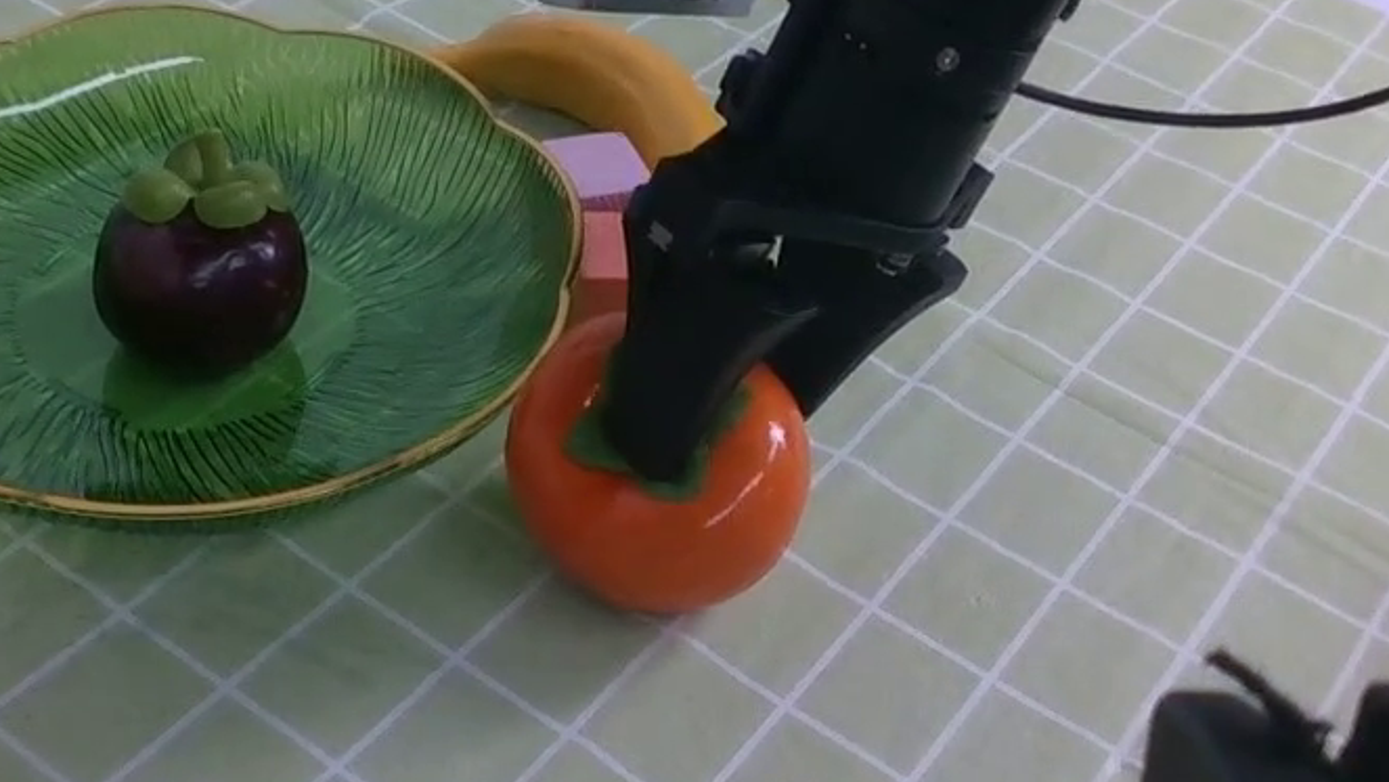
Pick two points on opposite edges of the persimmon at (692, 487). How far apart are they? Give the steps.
Physical size ≈ 8.2 cm
Endpoints: (510, 420), (797, 527)
Size in the image = √((797 - 510)² + (527 - 420)²) = 306 px
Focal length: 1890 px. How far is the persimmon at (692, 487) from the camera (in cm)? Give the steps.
Depth = focal length · physical size / size in the image = 1890 · 8.2 / 306 = 50.6 cm
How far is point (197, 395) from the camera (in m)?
0.555
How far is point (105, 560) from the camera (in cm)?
51.3
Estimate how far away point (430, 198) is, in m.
0.622
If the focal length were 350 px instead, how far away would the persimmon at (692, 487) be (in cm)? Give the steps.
Depth = focal length · physical size / size in the image = 350 · 8.2 / 306 = 9.4 cm
